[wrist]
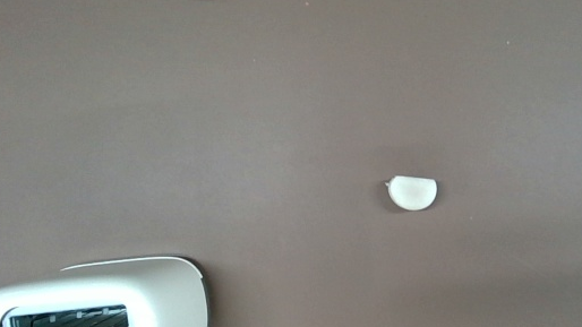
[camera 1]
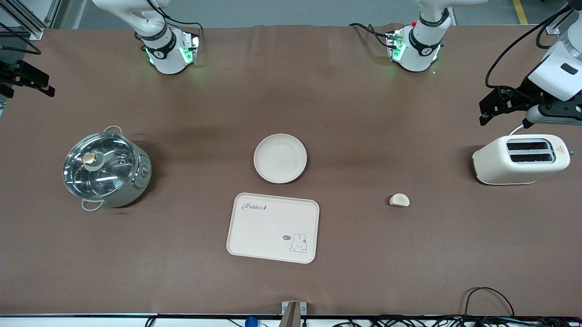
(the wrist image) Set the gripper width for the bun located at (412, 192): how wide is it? 6.3 centimetres
